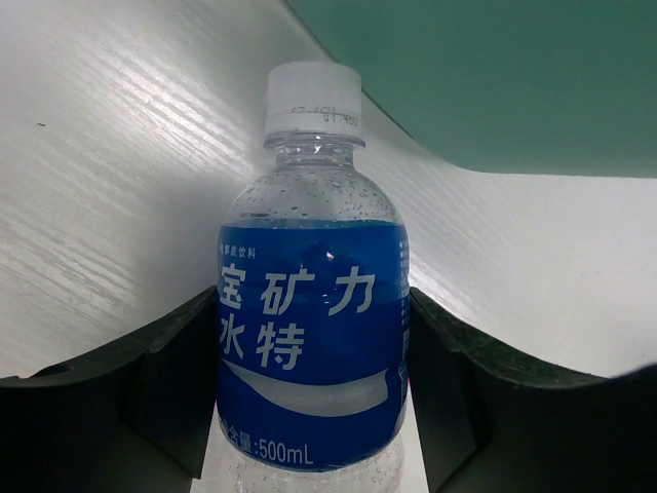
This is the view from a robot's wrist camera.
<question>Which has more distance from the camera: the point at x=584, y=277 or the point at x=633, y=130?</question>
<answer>point at x=584, y=277</answer>
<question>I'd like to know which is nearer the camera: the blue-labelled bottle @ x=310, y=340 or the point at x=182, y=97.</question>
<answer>blue-labelled bottle @ x=310, y=340</answer>
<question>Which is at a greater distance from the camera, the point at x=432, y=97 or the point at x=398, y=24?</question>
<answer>point at x=432, y=97</answer>
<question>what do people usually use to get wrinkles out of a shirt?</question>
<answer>an iron</answer>
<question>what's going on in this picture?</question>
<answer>a clear plastic bottle with a white cap and a blue label is between two black gripper fingers, over a pale surface with a green object at the top right.</answer>
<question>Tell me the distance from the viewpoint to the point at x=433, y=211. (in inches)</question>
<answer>7.4</answer>
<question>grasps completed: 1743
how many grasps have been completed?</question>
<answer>1743 grasps have been completed.</answer>
